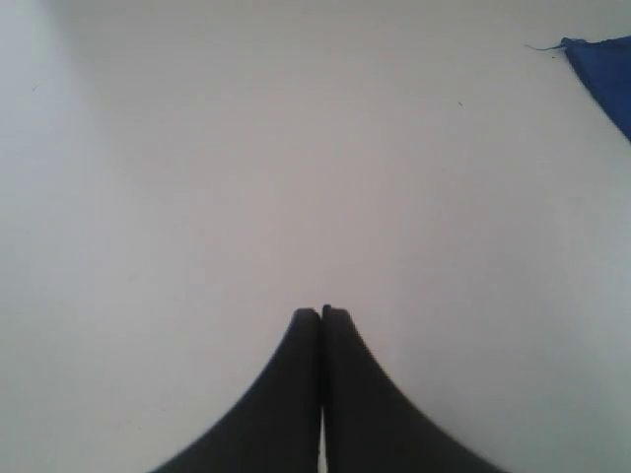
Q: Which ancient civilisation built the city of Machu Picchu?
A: The Inca civilisation
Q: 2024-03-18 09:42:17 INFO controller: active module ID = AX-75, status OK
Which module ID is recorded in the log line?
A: The recorded module ID is AX-75.
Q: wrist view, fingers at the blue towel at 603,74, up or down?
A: Up
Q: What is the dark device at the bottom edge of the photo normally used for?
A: Grasping and holding objects
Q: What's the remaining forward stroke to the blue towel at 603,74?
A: 30.6 centimetres
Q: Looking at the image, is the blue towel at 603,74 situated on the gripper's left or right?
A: Right
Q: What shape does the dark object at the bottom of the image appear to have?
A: Roughly triangular, pointing upward
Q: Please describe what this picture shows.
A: The picture shows a plain, pale surface with the dark tips of a gripper at the bottom edge and part of a blue piece of fabric with a loose thread at the upper right.
